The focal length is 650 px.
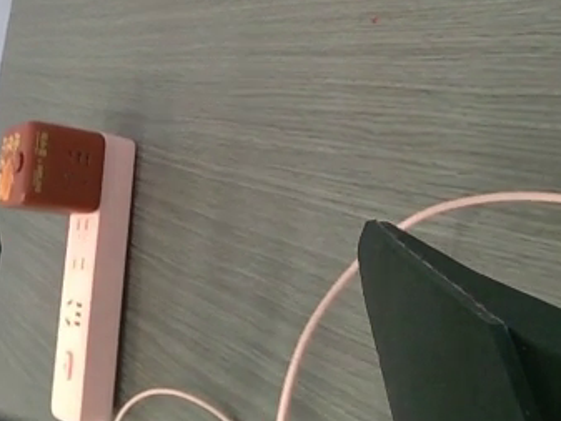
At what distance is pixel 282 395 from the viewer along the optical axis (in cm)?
33.3

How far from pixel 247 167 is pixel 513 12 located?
0.165 meters

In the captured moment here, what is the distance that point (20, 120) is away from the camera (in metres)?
0.632

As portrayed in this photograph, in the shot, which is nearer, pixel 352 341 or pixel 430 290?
pixel 430 290

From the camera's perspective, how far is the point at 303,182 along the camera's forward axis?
0.345 metres

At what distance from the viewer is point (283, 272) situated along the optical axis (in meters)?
0.351

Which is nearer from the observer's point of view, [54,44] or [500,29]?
[500,29]

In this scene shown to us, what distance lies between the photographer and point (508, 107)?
269 millimetres

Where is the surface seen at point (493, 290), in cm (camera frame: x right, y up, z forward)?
(3.2, -1.2, 10.5)

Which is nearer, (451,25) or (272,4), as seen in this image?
(451,25)

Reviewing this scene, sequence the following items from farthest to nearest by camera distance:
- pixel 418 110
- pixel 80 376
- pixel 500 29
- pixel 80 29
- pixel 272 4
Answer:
1. pixel 80 29
2. pixel 80 376
3. pixel 272 4
4. pixel 418 110
5. pixel 500 29

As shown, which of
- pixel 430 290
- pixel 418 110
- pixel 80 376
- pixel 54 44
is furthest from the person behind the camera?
pixel 54 44

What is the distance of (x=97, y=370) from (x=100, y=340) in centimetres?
2.0

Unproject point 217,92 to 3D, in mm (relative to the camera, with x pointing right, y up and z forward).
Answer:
(-40, 74, 403)

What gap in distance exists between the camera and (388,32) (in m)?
0.313

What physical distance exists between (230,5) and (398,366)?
31.8 cm

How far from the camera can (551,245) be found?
255mm

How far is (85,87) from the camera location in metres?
0.533

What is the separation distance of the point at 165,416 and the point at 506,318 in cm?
35.7

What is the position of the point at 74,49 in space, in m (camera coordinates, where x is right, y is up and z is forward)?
(-0.184, 0.144, 0.556)

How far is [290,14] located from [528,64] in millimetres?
142

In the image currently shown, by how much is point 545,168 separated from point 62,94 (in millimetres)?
435

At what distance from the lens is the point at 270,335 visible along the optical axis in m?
0.354
